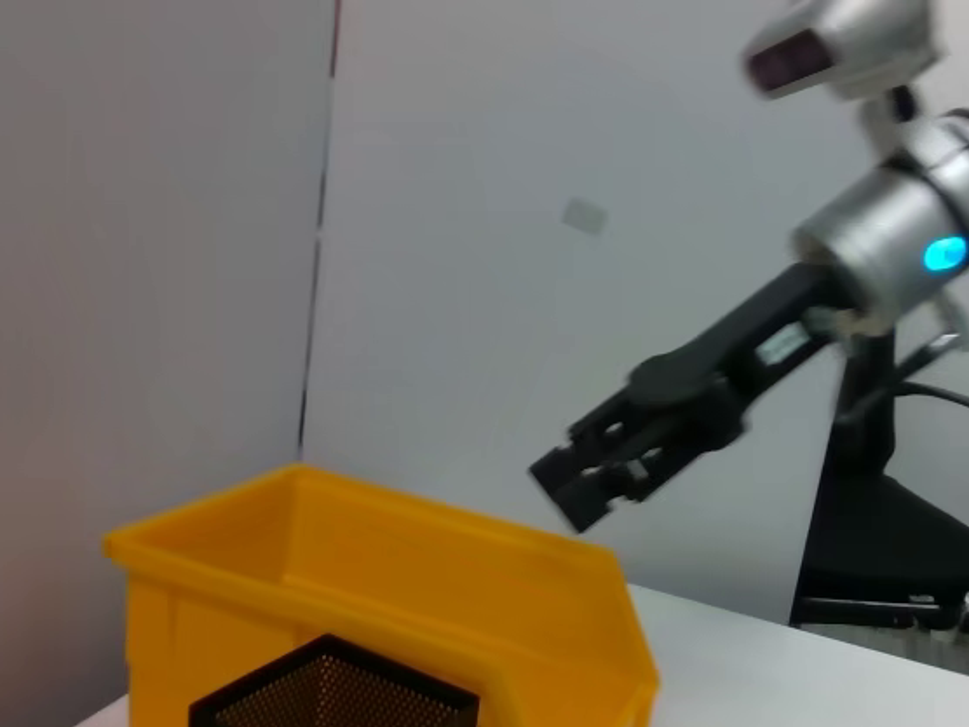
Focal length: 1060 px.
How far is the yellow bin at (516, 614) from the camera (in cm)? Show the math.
Actual span ≈ 24.2 cm
Edge pixels: (127, 612), (654, 691)
Apparent span = √((654 - 127)² + (691 - 612)²) = 533 px
Distance = focal length · actual span / apparent span = 1060 · 24.2 / 533 = 48.1 cm
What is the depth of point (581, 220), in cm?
78.6
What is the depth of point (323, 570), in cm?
56.7
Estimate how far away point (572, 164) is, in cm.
77.9
